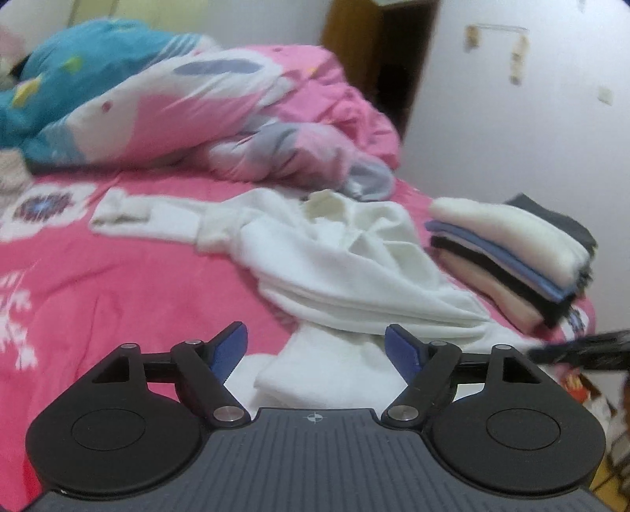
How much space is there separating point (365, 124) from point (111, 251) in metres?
0.995

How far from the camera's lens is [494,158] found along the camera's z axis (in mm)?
1415

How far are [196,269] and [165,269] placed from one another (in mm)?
38

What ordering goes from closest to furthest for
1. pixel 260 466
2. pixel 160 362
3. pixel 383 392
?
pixel 260 466, pixel 160 362, pixel 383 392

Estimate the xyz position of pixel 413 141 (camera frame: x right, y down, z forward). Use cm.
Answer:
(72.4, -87.2, 199.4)

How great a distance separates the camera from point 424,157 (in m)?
1.912

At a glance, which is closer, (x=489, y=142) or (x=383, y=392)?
(x=383, y=392)

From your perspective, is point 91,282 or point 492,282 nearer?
point 91,282

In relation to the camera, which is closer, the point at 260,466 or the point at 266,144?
the point at 260,466

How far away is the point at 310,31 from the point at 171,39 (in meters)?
2.053

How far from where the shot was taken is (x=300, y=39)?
202.0 centimetres

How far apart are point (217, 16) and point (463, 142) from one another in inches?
80.40

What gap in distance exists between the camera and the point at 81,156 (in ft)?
1.477

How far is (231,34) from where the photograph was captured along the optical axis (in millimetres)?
1767

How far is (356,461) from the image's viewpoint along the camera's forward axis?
48mm

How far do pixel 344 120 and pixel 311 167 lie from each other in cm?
47.6

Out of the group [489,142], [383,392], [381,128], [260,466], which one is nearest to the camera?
[260,466]

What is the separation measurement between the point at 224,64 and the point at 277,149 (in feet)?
0.821

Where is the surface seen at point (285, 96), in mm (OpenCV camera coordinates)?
(-81, -434, 700)

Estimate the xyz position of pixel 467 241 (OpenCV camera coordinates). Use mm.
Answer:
(256, -30, 453)

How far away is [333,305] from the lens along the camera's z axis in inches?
10.82

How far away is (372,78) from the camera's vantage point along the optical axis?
2.389 metres

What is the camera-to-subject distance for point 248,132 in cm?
63.9
